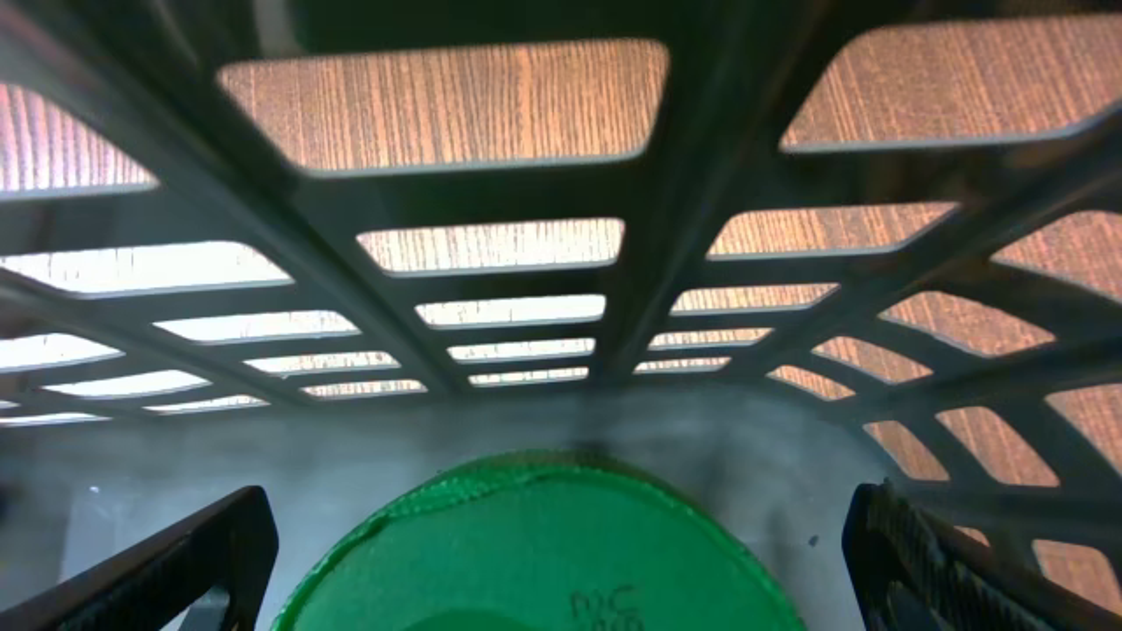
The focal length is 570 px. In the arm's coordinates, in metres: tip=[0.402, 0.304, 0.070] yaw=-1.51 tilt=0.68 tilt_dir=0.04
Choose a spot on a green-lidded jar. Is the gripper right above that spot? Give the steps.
Green-lidded jar: pixel (544, 540)
Going straight down, the gripper lands at: (555, 518)
Offset right in the picture: about -0.002 m
Offset up in the picture: about 0.001 m
Picture right, in the arm's axes = (cos(yaw), sin(yaw)) = (cos(-1.51), sin(-1.51)) = (0.061, -0.998)
Picture up, in the arm's axes = (-sin(yaw), cos(yaw)) = (0.998, 0.061)
Move = offset right * picture right + offset up * picture up = -0.002 * (0.061, -0.998) + 0.001 * (0.998, 0.061) = (0.001, 0.002) m
Goal = tip + move = (0.402, 0.304) + (0.001, 0.002) = (0.403, 0.306) m
Length of the move = sqrt(0.001^2 + 0.002^2) = 0.002 m
Lined up (within 0.02 m)? 0.002 < 0.02, so yes
